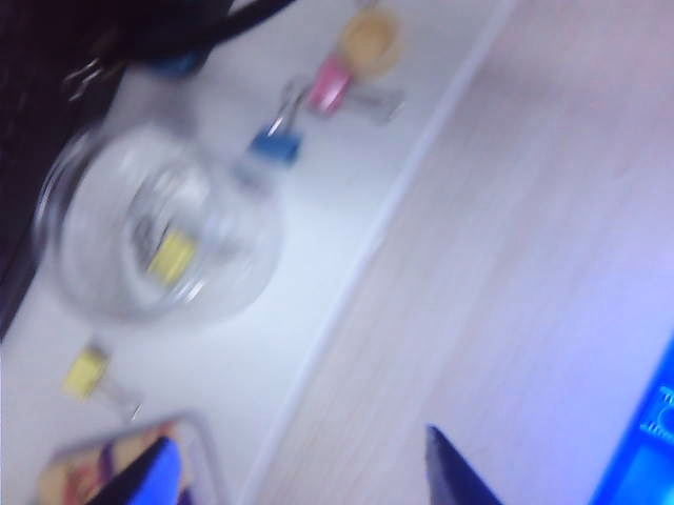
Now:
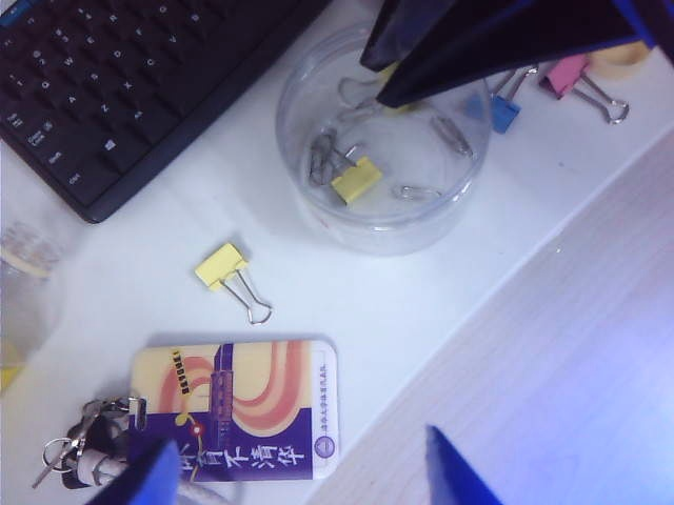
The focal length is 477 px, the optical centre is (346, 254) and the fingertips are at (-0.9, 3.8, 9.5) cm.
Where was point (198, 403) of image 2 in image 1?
out of view
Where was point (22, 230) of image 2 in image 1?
out of view
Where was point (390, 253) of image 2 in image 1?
[226, 312]
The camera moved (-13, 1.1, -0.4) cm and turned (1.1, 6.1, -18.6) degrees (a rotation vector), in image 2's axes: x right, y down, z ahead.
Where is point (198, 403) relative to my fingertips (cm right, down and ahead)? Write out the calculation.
Same point in image 1: out of view, so can't triangulate
Depth by eye ≈ 25.4 cm
Right of the camera = (x − centre x) × depth ÷ focal length = (198 − 346) × 25.4 ÷ 477 = -7.9 cm
Down from the camera = (y − centre y) × depth ÷ focal length = (403 − 254) × 25.4 ÷ 477 = 7.9 cm
Offset = (right, down, depth) − fingertips = (-7.9, 7.9, 25.4) − (-0.9, 3.8, 9.5) = (-7.0, 4.1, 15.9) cm
Would the fingertips close on that exact spot? no
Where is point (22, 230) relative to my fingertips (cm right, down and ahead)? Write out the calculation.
Same point in image 1: out of view, so can't triangulate
Depth by eye ≈ 26.3 cm
Right of the camera ≈ -17.7 cm
Down from the camera ≈ -1.3 cm
Offset = (right, down, depth) − fingertips = (-17.7, -1.3, 26.3) − (-0.9, 3.8, 9.5) = (-16.8, -5.1, 16.8) cm
Would the fingertips close on that exact spot? no
